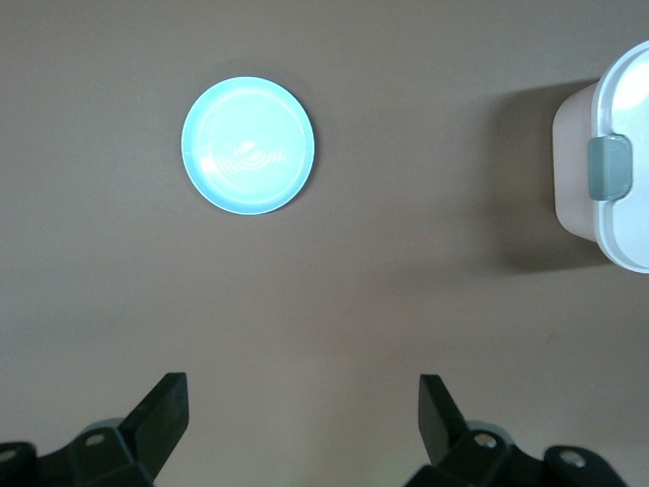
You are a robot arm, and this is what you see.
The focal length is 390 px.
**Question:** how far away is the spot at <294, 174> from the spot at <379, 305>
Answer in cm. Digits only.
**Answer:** 23.1

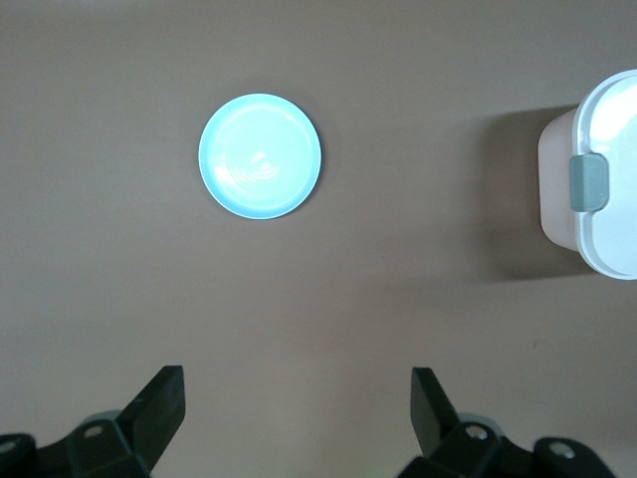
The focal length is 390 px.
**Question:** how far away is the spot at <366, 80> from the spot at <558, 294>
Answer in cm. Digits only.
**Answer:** 45.0

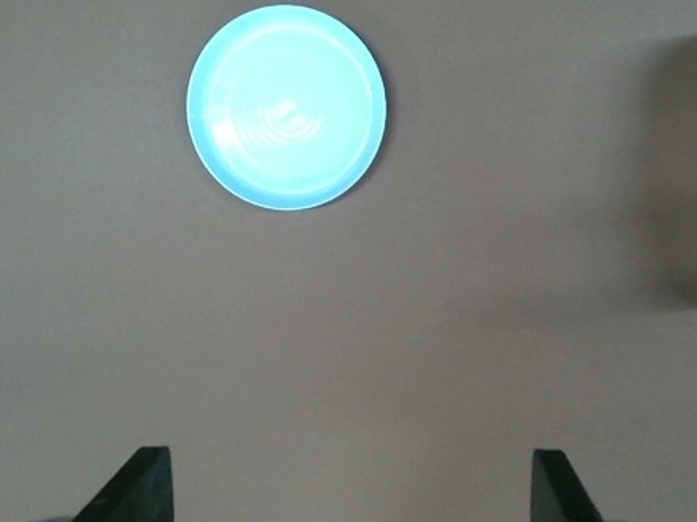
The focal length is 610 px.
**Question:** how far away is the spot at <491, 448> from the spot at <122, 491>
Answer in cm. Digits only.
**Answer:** 54.1

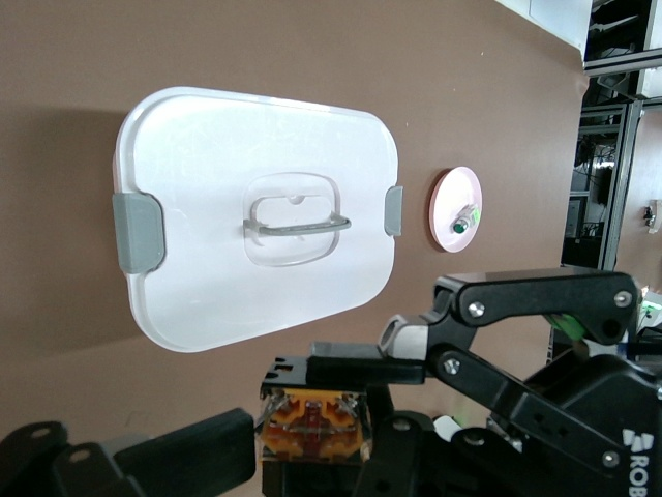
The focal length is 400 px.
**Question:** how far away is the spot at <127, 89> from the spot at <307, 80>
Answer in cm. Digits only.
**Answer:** 25.1

